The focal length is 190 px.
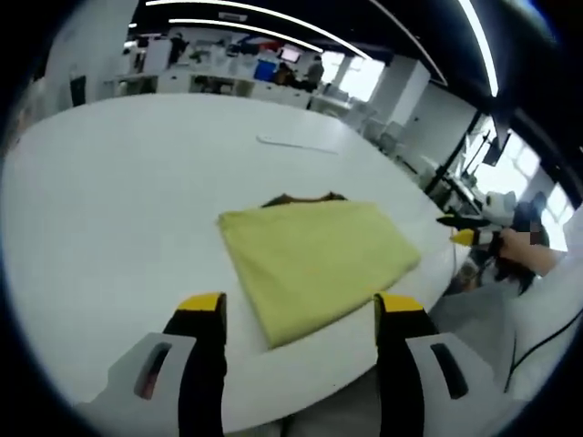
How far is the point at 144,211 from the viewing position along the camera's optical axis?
0.744ft

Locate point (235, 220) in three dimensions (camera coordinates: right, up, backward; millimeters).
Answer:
(-94, -10, -275)

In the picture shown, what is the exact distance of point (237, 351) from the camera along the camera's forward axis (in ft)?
0.508

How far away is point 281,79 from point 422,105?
408.9 cm

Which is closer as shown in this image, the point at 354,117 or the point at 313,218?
the point at 313,218

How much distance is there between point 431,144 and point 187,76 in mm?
5159

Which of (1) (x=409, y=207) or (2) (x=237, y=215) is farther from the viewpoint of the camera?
(1) (x=409, y=207)

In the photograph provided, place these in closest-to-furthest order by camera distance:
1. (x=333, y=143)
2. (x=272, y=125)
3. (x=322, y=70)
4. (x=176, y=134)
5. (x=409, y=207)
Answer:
(x=176, y=134)
(x=409, y=207)
(x=272, y=125)
(x=333, y=143)
(x=322, y=70)

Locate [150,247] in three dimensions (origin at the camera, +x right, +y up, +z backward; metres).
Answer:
(-0.194, -0.044, -0.196)

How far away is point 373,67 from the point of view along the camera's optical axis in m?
4.841

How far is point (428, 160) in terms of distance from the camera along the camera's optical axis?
2.041 metres

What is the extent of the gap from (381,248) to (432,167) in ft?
7.225

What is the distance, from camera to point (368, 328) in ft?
0.732

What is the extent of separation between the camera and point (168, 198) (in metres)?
0.263

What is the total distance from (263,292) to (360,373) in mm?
162

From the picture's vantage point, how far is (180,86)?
1.490 m

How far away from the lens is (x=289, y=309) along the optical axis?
19.9cm
